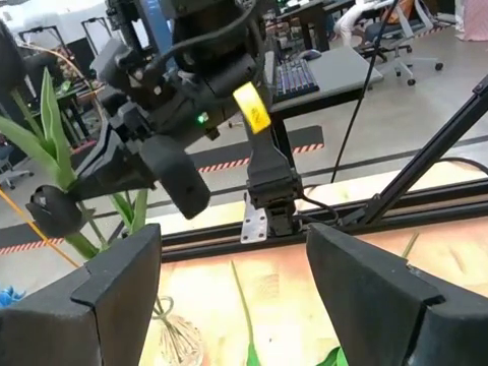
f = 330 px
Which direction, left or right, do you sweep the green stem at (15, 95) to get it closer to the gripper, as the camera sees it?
right

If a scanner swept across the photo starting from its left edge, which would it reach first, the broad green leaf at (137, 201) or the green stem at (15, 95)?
the green stem

